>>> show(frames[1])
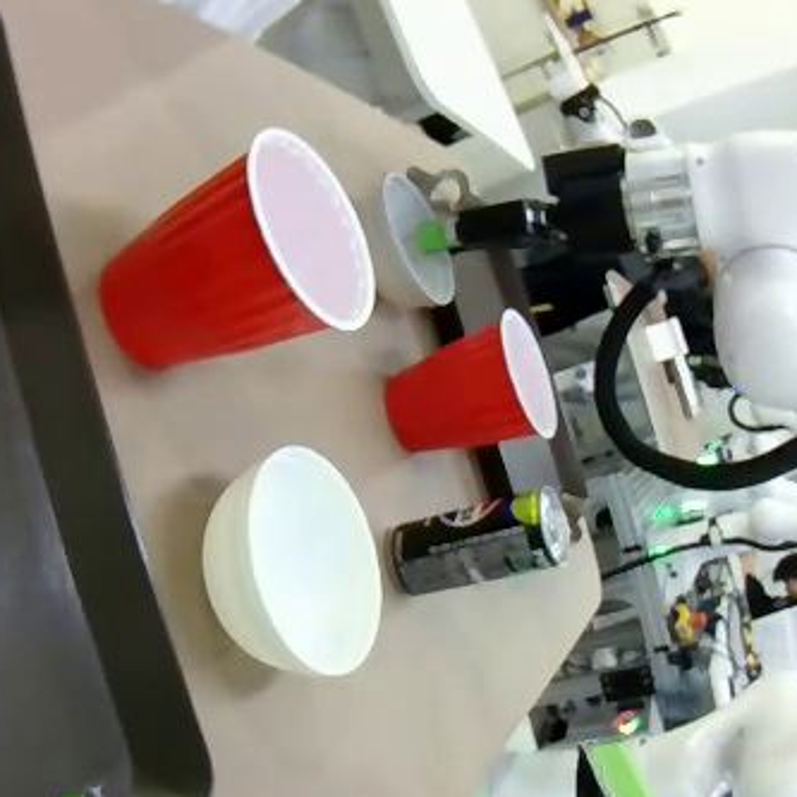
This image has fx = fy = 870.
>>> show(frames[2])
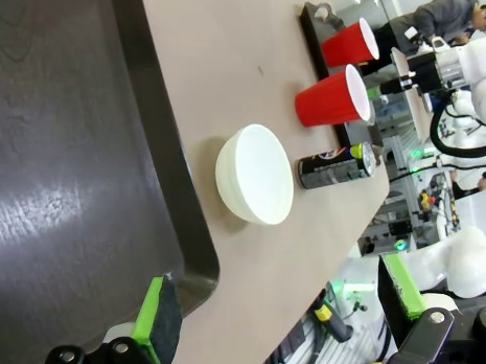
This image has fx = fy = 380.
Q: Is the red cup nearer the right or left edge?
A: Right.
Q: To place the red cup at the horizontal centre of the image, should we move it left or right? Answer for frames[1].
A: Right.
